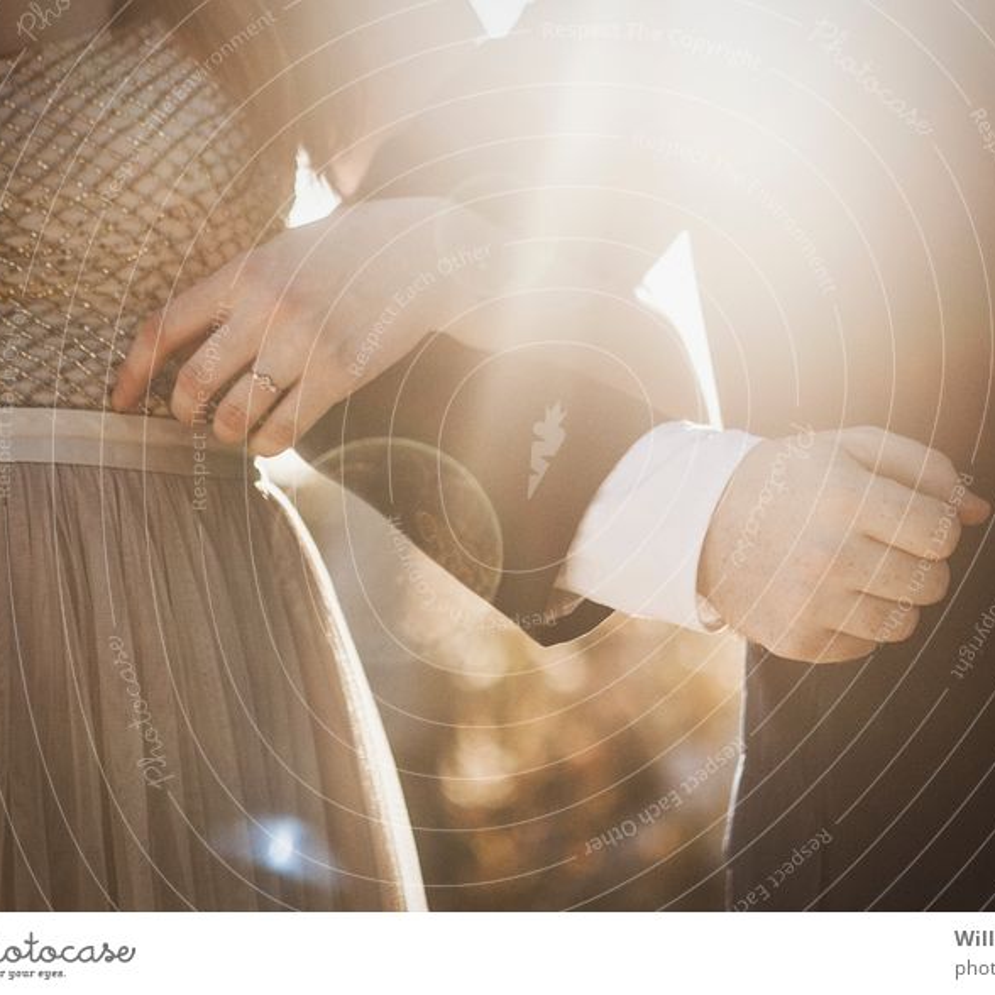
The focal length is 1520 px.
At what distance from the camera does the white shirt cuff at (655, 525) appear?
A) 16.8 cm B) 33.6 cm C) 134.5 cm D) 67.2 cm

D)

